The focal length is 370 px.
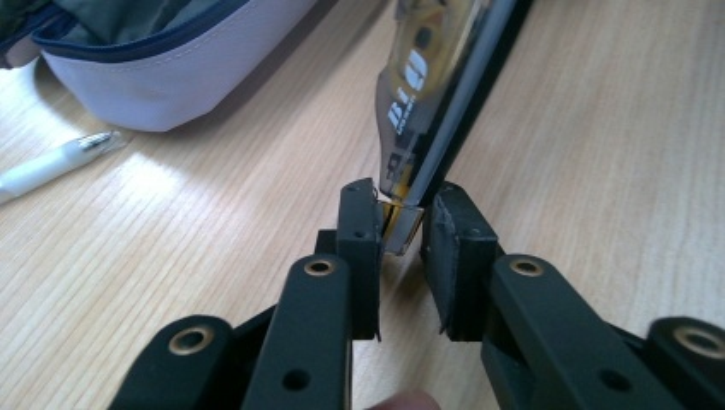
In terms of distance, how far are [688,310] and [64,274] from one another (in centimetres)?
19.9

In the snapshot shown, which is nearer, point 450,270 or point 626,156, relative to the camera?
point 450,270

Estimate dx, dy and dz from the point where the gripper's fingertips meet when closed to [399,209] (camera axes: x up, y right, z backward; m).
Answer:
(0.001, -0.001, 0.023)

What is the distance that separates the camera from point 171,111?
0.140 metres

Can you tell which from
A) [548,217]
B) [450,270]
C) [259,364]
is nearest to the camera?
[259,364]

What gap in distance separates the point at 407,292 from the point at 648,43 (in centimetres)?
12.1

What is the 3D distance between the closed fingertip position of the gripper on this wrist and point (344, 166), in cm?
3.2

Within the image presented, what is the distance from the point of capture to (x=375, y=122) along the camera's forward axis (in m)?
0.141

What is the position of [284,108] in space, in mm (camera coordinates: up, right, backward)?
(41, -33, -157)

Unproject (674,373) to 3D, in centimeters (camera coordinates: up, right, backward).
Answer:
(-2.3, 4.4, -5.1)

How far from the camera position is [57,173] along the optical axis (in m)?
0.168

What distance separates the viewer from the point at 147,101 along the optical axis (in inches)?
5.41

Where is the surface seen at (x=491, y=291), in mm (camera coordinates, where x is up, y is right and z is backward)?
(-16, 24, -70)

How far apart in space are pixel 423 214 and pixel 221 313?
7.2 centimetres

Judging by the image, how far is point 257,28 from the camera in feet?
0.454

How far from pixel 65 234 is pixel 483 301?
0.166m

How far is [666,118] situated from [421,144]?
89mm

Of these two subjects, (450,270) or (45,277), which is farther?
(45,277)

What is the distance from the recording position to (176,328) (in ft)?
0.198

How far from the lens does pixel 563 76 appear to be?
0.130 metres

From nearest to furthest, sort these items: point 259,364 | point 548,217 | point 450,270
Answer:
point 259,364 → point 450,270 → point 548,217

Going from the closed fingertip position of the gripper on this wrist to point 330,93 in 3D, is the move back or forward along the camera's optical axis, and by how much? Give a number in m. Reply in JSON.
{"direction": "forward", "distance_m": 0.043}

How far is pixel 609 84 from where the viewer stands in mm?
124

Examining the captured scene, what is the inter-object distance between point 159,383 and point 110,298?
10.1cm

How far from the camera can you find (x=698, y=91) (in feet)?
0.377

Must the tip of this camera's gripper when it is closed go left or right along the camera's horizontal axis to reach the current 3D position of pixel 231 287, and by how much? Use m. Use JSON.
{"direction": "left", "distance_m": 0.052}

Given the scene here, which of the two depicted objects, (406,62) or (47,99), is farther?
(47,99)
